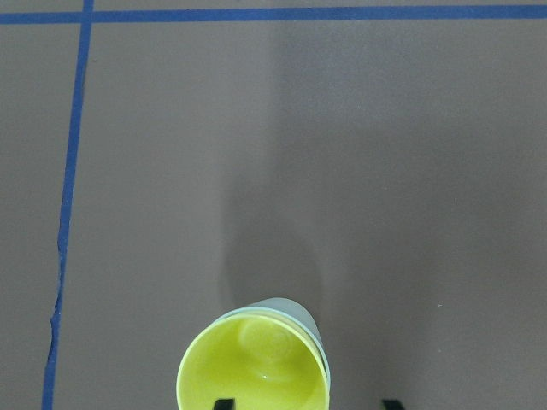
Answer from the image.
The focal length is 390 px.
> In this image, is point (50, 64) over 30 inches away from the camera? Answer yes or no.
No.
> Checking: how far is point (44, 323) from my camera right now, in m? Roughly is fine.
0.33 metres.
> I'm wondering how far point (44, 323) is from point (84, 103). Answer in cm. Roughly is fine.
19 centimetres.
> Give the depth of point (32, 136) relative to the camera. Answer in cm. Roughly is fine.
34 centimetres.
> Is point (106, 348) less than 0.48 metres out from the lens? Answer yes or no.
Yes.
